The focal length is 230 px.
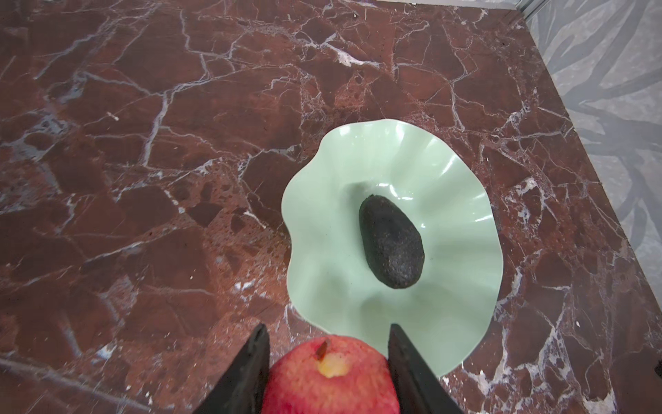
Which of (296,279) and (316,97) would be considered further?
(316,97)

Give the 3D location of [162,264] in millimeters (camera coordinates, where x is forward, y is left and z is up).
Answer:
(215, 155, -50)

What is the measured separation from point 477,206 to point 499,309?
0.147 meters

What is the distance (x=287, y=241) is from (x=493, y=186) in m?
0.315

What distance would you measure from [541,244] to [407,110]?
275 millimetres

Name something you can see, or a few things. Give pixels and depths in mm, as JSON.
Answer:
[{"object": "red apple", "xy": [330, 380], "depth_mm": 75}]

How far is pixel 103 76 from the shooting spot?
0.238m

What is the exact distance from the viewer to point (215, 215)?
0.776 ft

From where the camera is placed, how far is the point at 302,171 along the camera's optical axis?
0.668 feet

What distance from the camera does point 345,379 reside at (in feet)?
0.245

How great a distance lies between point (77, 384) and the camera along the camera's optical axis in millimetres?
182

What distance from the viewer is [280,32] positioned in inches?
12.15

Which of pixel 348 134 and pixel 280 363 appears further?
pixel 348 134

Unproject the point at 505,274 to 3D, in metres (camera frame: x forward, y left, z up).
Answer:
(0.318, -0.242, -0.087)

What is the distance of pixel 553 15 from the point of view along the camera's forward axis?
495 millimetres

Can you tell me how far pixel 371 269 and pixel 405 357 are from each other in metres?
0.173

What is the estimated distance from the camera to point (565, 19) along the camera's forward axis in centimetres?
48.0

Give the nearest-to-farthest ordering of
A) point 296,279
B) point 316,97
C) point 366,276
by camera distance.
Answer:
point 296,279, point 366,276, point 316,97
